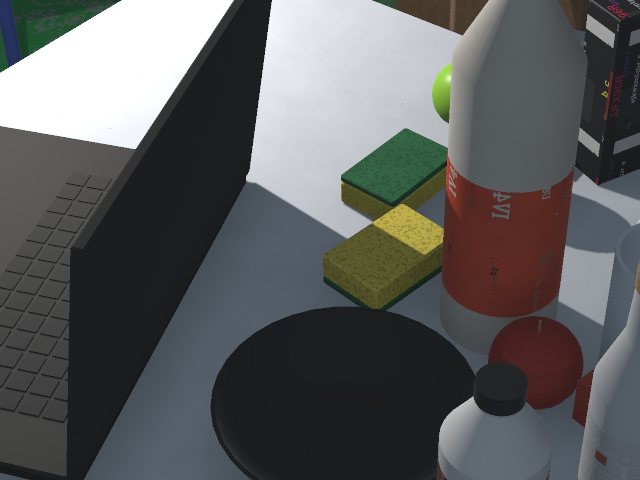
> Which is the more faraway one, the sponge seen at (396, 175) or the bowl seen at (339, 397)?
the sponge
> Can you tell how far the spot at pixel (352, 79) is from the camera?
132 centimeters
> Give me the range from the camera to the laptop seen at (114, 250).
86 centimeters
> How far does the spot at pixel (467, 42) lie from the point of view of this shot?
91 centimeters
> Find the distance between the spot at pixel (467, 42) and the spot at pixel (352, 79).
41 centimeters
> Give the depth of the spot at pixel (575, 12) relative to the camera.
264 centimeters
